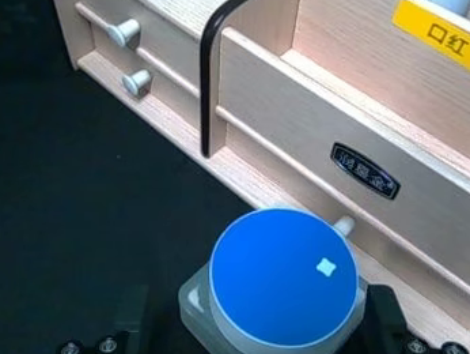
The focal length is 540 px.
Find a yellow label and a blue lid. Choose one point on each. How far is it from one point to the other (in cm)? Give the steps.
Yellow label: pixel (431, 29), depth ~ 21.6 cm
Blue lid: pixel (283, 268), depth ~ 19.3 cm
Gap in the image plane ~ 11.0 cm
Depth gap = 21.6 - 19.3 = 2.3 cm
Distance = sqrt(gap in the image plane**2 + depth gap**2) = sqrt(11.0**2 + 2.3**2) = 11.2 cm
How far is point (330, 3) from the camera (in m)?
0.24
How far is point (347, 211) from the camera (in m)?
0.24
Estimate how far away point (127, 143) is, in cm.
29.3
